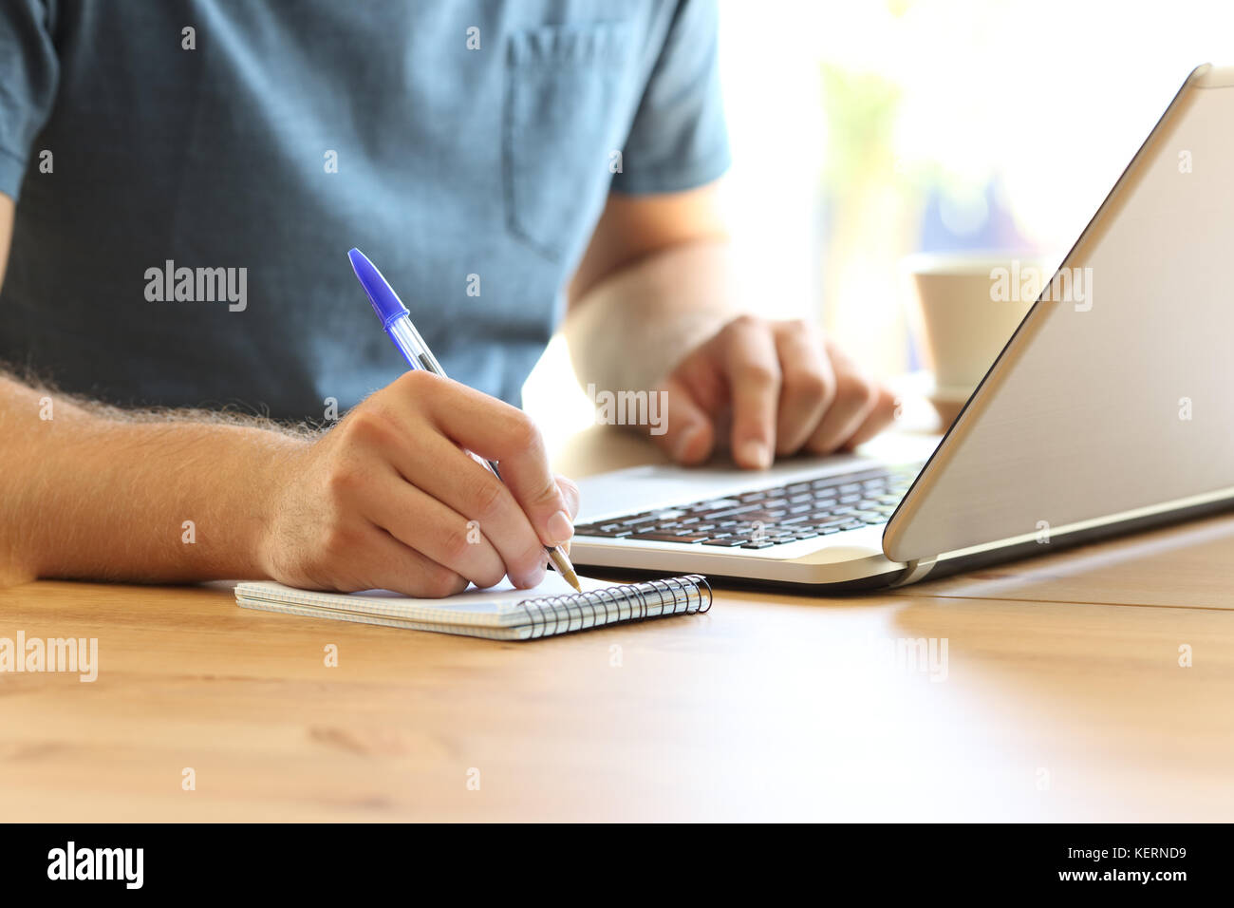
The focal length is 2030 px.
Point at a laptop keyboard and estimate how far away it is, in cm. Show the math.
Pixel: (769, 513)
Opposite edges: (576, 533), (907, 488)
Size in the image = sqrt((907 - 576)^2 + (533 - 488)^2) = 334 px
Actual size: about 12.0 cm
Depth = focal length * actual size / size in the image = 2030 * 12.0 / 334 = 72.9 cm
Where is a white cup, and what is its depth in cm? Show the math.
Pixel: (969, 315)
Opposite edges: (932, 401), (996, 252)
Size in the image = sqrt((996 - 932)^2 + (401 - 252)^2) = 162 px
Actual size: about 7.9 cm
Depth = focal length * actual size / size in the image = 2030 * 7.9 / 162 = 99.0 cm
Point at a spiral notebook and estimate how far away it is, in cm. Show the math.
Pixel: (495, 604)
Opposite edges: (239, 604), (710, 604)
Size in the image = 710 - 239 = 471 px
Actual size: about 14.3 cm
Depth = focal length * actual size / size in the image = 2030 * 14.3 / 471 = 61.6 cm
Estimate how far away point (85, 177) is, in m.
0.90
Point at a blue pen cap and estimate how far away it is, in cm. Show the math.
Pixel: (377, 290)
Opposite edges: (352, 250), (395, 317)
Size in the image = sqrt((395 - 352)^2 + (317 - 250)^2) = 80 px
Actual size: about 2.7 cm
Depth = focal length * actual size / size in the image = 2030 * 2.7 / 80 = 68.5 cm
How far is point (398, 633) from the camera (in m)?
0.61
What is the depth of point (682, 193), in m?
1.24
